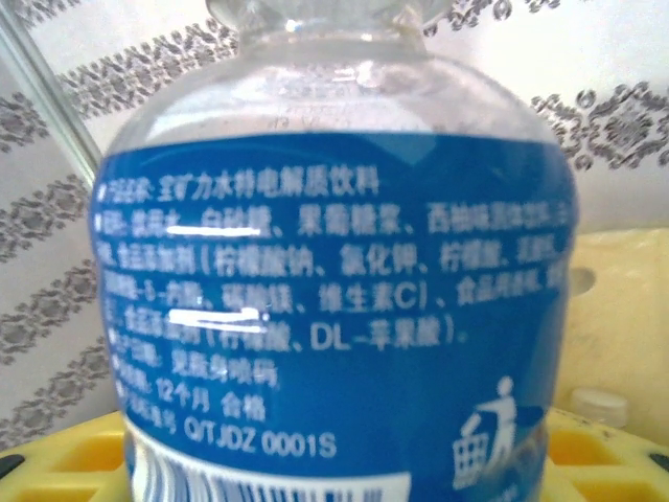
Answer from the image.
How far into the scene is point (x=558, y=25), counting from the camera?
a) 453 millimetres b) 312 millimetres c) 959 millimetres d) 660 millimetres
b

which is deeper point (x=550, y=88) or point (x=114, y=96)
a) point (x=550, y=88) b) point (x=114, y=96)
b

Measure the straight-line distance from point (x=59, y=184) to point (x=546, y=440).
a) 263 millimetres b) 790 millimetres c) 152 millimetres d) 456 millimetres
b

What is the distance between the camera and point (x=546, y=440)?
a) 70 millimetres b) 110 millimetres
a

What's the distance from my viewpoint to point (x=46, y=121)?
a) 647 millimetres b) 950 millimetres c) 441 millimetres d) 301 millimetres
a

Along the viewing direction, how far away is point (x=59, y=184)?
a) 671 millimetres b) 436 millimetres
a

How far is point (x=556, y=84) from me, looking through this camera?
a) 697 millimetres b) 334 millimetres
b

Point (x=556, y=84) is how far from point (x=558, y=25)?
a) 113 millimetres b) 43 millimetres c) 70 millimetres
b

